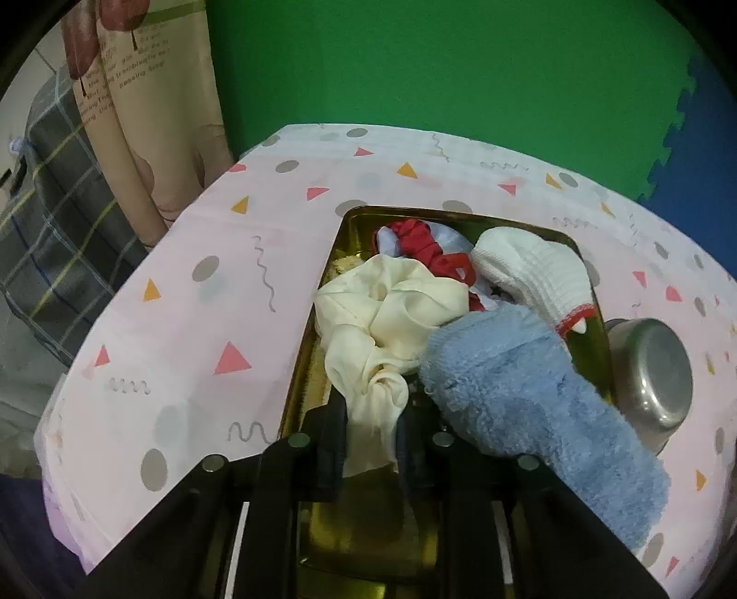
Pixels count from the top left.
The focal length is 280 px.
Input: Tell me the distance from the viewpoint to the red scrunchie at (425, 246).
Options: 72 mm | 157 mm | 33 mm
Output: 157 mm
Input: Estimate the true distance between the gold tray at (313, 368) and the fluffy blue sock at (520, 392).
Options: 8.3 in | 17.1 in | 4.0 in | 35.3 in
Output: 4.0 in
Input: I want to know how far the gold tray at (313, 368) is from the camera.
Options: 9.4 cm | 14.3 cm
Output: 14.3 cm
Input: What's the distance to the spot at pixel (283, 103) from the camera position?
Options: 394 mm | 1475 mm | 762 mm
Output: 394 mm
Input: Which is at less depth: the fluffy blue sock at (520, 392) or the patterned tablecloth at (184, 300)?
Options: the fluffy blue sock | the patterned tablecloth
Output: the fluffy blue sock
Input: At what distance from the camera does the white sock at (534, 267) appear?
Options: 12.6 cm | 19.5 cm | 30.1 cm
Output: 12.6 cm
